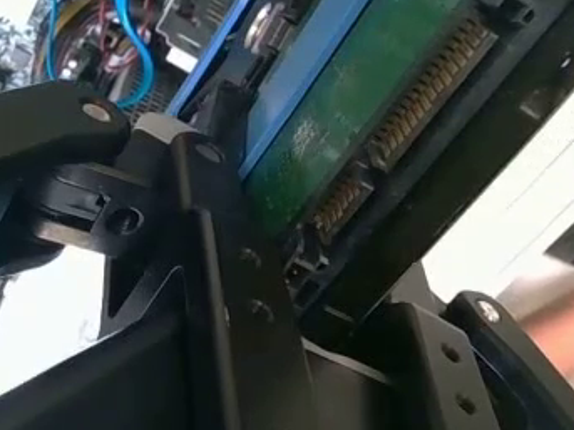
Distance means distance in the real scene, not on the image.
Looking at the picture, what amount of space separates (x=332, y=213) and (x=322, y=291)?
14 millimetres

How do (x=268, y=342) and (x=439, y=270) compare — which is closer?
(x=268, y=342)

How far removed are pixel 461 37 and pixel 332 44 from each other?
31 millimetres

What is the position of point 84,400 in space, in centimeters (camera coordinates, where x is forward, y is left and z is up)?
(6.9, 2.1, -1.9)

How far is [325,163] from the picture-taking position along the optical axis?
10.8 centimetres

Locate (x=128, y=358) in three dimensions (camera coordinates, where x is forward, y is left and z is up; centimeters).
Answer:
(7.7, 1.8, -1.7)

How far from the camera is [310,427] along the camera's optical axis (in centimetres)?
7.2

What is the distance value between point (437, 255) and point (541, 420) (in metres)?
0.439

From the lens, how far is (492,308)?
125 millimetres

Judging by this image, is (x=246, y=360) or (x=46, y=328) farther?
(x=46, y=328)

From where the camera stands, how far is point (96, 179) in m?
0.102

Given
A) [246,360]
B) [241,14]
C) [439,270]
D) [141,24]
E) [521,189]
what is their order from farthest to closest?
[439,270] → [521,189] → [141,24] → [241,14] → [246,360]

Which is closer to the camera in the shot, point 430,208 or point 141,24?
point 430,208

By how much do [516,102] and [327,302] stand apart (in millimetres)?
45

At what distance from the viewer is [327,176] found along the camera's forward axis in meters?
0.107

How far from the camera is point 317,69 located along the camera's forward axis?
0.121m

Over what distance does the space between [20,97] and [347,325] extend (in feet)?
0.214

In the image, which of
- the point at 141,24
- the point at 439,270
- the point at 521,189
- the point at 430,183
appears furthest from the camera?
the point at 439,270

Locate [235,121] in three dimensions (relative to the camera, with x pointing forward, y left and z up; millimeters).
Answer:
(140, 11, 20)

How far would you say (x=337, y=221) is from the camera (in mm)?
109

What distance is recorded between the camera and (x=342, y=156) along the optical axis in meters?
0.105

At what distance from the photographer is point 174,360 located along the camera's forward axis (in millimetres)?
80
